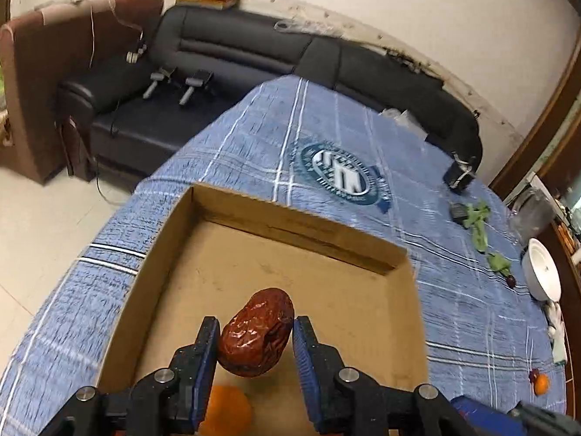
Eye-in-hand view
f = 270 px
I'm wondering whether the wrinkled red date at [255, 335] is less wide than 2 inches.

Yes

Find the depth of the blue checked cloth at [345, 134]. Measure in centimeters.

Around 40.8 centimeters

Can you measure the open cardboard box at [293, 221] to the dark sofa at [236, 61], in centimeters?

Around 120.5 centimeters

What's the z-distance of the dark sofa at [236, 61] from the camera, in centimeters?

Around 102.7 centimeters

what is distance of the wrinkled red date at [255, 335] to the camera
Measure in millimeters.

Around 102 millimeters

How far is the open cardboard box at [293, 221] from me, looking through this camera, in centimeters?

Around 21.4 centimeters

